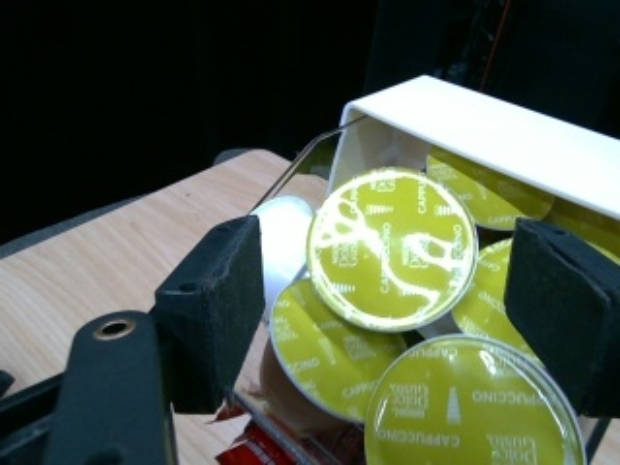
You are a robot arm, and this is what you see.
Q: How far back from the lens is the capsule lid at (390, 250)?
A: 128 millimeters
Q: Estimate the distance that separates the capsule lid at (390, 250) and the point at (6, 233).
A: 1513 millimeters
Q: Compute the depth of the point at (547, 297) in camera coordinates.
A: 81 millimeters
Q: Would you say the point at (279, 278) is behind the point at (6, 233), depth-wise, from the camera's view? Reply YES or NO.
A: NO
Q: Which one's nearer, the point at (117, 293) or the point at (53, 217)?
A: The point at (117, 293)
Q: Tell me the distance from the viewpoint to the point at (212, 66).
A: 1334 millimeters
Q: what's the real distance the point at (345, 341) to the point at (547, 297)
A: 65 millimeters
